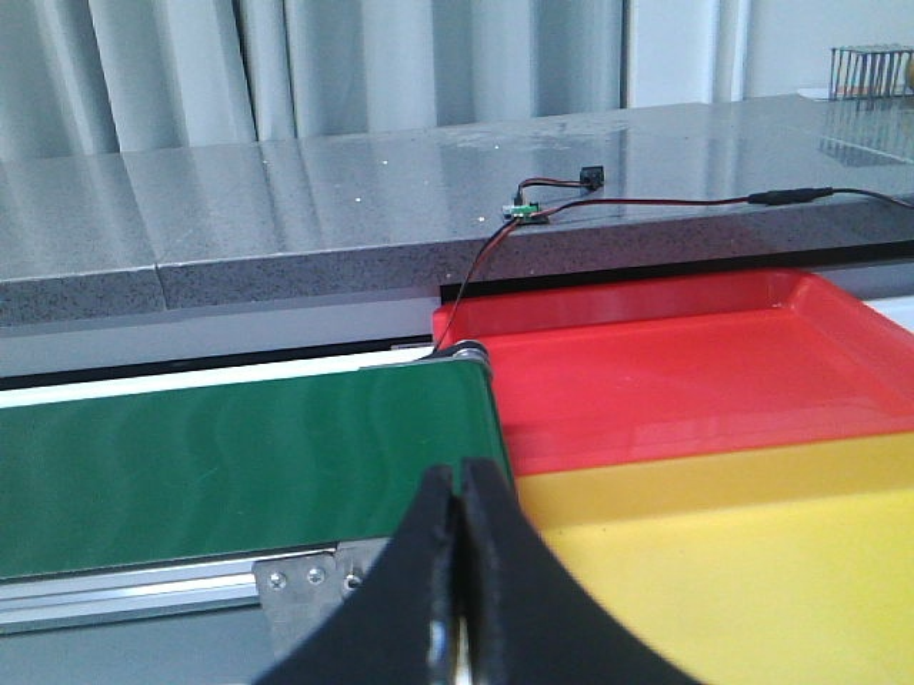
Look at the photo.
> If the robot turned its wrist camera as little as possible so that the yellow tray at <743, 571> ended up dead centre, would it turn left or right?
right
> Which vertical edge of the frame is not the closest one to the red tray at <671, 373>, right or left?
left
